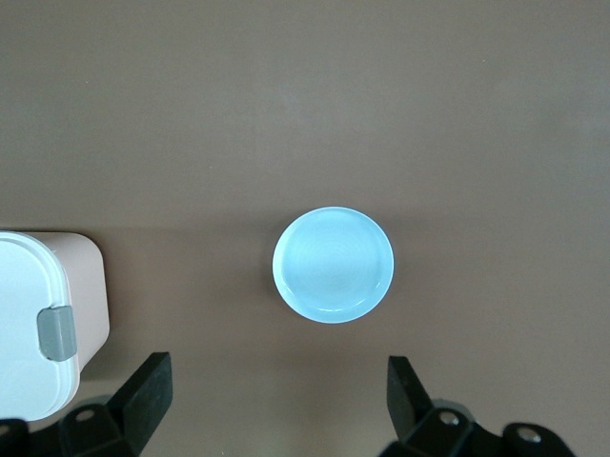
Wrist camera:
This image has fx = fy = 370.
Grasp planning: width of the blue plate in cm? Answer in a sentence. I'd estimate 18.4 cm.
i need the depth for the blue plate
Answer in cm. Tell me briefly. 57.9 cm, roughly.
